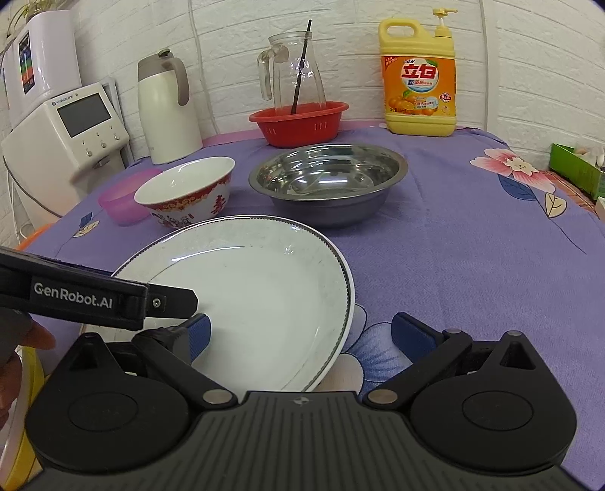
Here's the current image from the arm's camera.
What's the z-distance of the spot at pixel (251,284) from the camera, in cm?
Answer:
The spot at pixel (251,284) sits about 16.6 centimeters away.
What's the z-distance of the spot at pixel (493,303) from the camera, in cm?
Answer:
The spot at pixel (493,303) sits about 14.8 centimeters away.
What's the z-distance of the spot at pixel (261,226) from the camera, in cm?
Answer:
The spot at pixel (261,226) sits about 19.0 centimeters away.
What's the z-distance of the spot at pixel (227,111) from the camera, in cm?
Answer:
The spot at pixel (227,111) sits about 61.3 centimeters away.
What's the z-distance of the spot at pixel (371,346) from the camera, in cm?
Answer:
The spot at pixel (371,346) sits about 14.4 centimeters away.
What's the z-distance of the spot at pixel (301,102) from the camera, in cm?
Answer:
The spot at pixel (301,102) sits about 46.0 centimeters away.
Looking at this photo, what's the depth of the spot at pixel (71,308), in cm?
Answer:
Looks like 7.5 centimeters.
